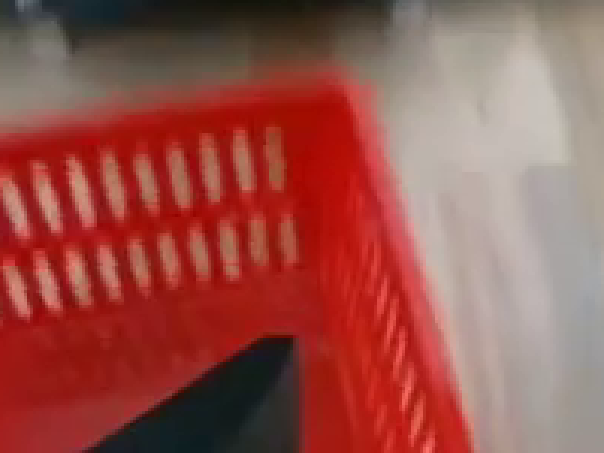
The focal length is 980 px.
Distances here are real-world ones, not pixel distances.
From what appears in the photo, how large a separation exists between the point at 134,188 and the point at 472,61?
11.1 centimetres

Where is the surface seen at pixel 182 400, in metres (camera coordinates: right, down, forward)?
(-0.010, 0.015, 0.090)

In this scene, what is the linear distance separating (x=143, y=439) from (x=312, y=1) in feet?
0.745

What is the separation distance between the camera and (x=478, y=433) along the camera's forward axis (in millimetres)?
217

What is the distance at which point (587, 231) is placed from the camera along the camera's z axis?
248mm

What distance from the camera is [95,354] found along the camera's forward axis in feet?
0.777

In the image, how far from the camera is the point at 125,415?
22.7 cm

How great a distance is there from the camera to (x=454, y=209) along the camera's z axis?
25.5 centimetres

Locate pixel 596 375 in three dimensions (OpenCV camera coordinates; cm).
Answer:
(6.9, 3.5, 22.3)

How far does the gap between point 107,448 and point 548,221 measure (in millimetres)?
189

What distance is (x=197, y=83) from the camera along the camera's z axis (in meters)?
0.287

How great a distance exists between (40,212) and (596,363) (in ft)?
0.432

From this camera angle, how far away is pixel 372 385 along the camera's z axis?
21.0cm

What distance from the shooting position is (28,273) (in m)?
0.237

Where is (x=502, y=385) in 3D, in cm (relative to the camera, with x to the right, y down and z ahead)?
(4.7, 3.7, 22.3)

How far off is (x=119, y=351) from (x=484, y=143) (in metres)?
0.110

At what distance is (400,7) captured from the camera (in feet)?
0.981
